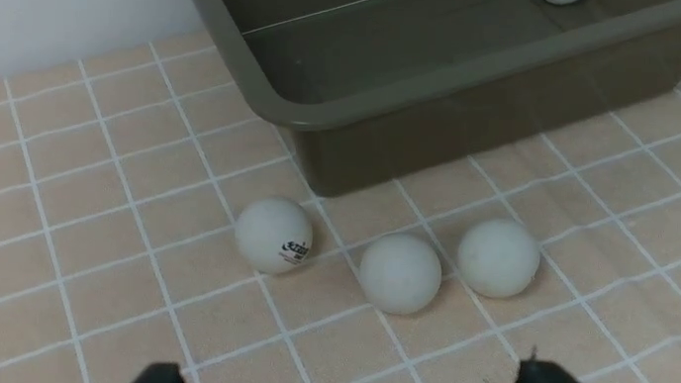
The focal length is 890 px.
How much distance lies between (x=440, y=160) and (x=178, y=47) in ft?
0.678

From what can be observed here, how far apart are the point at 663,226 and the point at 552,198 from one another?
0.060 m

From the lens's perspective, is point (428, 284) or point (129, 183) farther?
point (129, 183)

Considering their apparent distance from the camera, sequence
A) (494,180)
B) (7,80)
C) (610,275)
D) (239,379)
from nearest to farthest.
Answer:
(239,379) → (610,275) → (494,180) → (7,80)

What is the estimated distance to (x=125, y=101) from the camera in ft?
1.860

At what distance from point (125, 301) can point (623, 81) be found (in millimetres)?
305

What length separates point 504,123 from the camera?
19.85 inches

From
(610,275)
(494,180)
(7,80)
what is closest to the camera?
(610,275)

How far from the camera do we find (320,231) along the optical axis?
489 millimetres

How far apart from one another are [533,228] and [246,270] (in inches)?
6.16

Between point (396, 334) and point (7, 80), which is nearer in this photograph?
point (396, 334)

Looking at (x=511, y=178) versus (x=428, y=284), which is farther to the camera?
(x=511, y=178)

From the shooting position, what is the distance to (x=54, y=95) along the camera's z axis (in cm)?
57.3

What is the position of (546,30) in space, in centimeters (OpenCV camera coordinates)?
(13.9, -10.8, 60.4)

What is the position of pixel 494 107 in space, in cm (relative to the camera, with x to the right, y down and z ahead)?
(8.3, -4.5, 48.4)

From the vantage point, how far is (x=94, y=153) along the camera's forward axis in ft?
1.753

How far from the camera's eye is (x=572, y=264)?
46.9 centimetres

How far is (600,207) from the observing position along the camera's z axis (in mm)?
496

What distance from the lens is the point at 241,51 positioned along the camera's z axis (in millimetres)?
455

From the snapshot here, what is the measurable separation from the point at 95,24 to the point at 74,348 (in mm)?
247

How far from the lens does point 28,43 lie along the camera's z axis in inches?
22.97

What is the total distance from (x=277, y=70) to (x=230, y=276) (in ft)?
0.553

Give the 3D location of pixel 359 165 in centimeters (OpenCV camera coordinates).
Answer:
(1.0, -1.4, 48.2)
